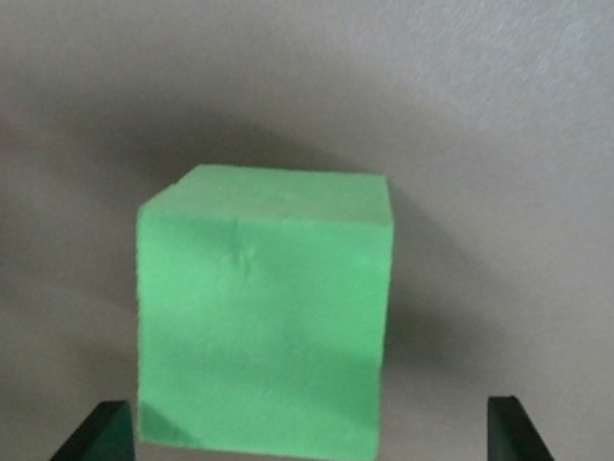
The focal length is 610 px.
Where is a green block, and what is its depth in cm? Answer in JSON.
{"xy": [262, 262], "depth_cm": 13.0}
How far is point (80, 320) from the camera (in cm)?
20.2
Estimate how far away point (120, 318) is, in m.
0.201
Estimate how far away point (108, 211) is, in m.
0.194
